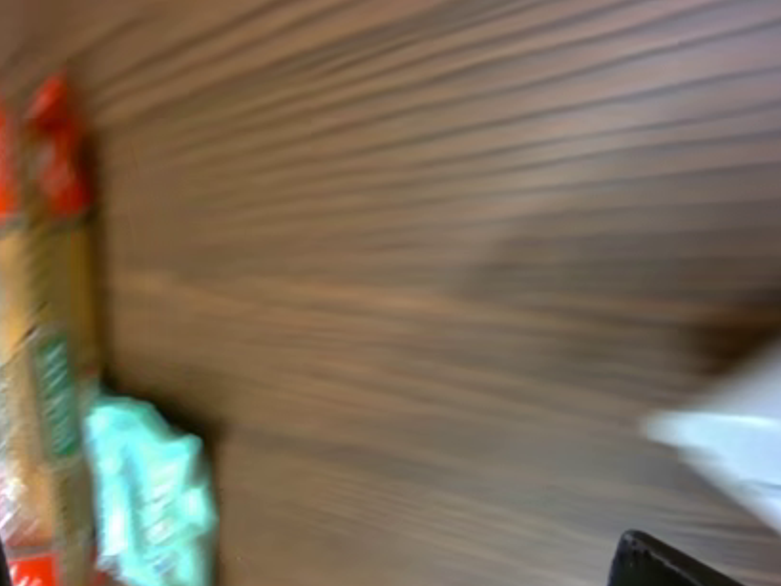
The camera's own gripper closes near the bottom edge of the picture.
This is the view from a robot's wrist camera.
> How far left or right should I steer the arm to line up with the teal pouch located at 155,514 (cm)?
7.8 centimetres to the left
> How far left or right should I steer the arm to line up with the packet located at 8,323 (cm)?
14.7 centimetres to the left
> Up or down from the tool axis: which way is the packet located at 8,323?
down
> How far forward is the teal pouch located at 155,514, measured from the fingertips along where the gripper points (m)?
0.179 metres
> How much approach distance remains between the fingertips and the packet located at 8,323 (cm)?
20.6 centimetres
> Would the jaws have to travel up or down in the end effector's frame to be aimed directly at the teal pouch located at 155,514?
down
